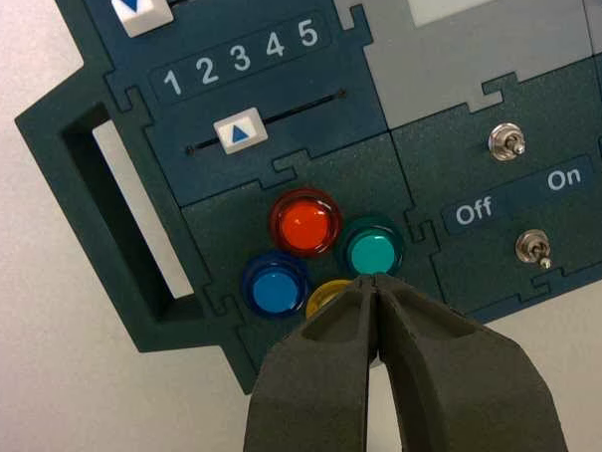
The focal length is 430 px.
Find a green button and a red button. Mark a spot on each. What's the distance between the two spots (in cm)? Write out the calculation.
Green button: at (371, 248), depth ≈ 19.5 cm
Red button: at (303, 212), depth ≈ 18.8 cm
Difference across the image ≈ 3.4 cm
Depth difference = 19.5 - 18.8 = 0.7 cm
Straight-line distance = √(difference across the image² + depth difference²) = √(3.4² + 0.7²) = 3.5 cm
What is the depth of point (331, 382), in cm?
7.4
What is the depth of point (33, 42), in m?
0.246
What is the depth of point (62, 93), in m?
0.174
